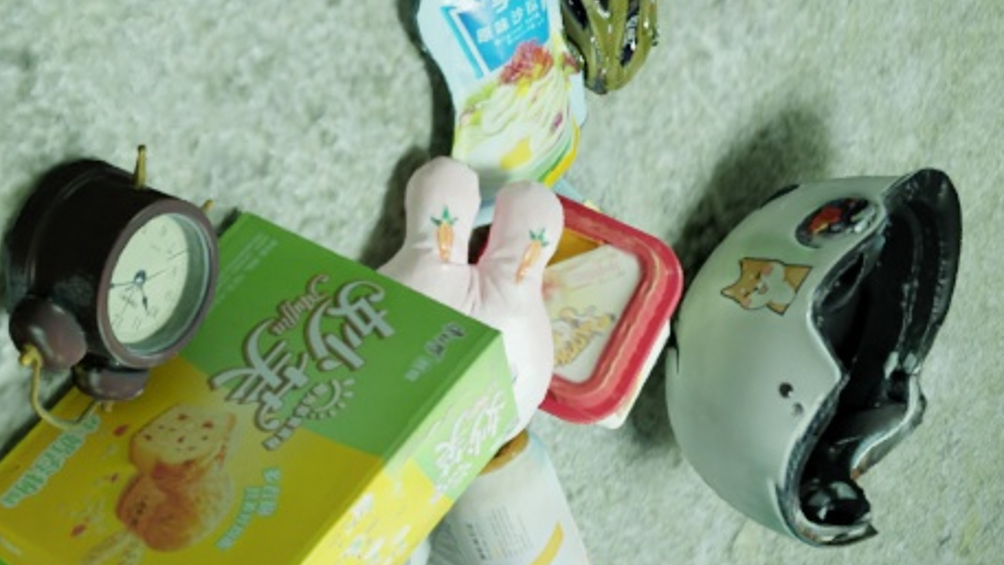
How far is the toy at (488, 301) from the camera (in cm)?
107.6
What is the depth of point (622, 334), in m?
1.120
